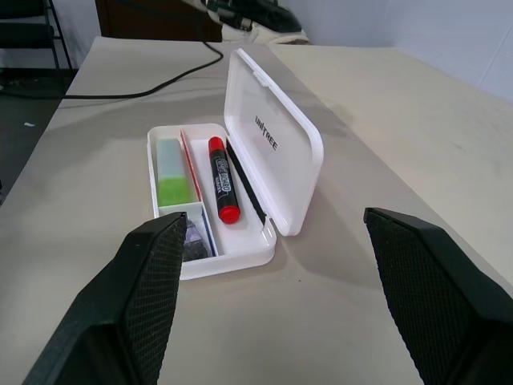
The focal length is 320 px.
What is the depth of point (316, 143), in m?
0.181
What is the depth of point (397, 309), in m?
0.080
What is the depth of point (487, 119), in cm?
51.8
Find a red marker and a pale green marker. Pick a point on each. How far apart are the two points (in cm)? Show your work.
Red marker: at (228, 212), depth ≈ 25.5 cm
Pale green marker: at (173, 192), depth ≈ 26.4 cm
Gap across the image ≈ 4.9 cm
Depth gap = 26.4 − 25.5 = 0.9 cm
Distance = √(gap across the image² + depth gap²) = √(4.9² + 0.9²) = 5.0 cm
